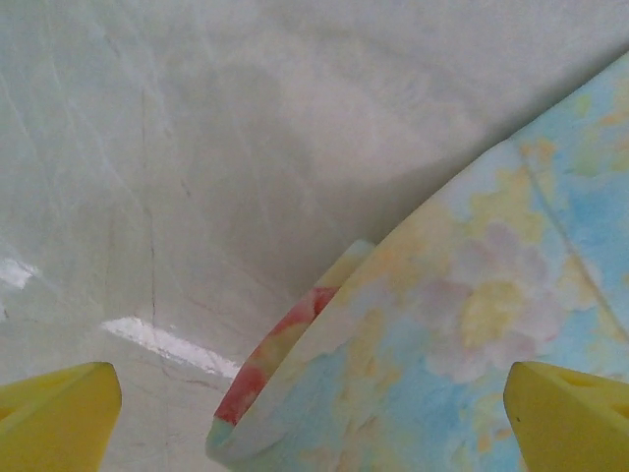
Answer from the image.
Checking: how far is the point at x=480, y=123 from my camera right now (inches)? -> 4.7
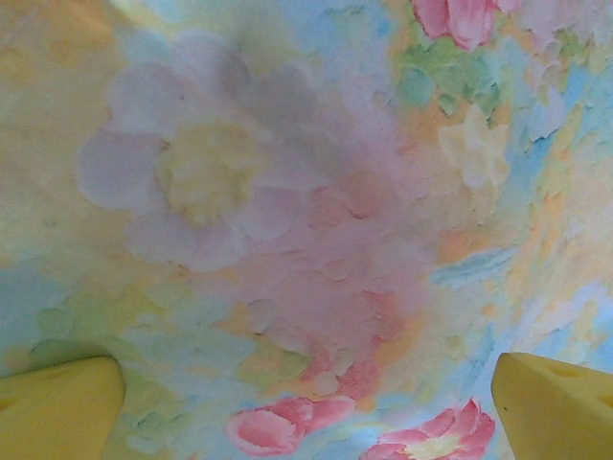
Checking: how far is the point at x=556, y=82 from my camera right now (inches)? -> 4.2
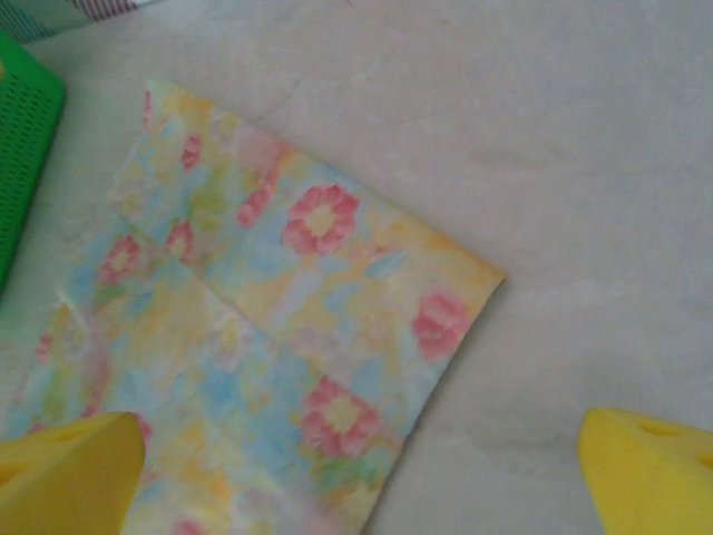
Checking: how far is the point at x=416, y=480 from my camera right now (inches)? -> 9.1
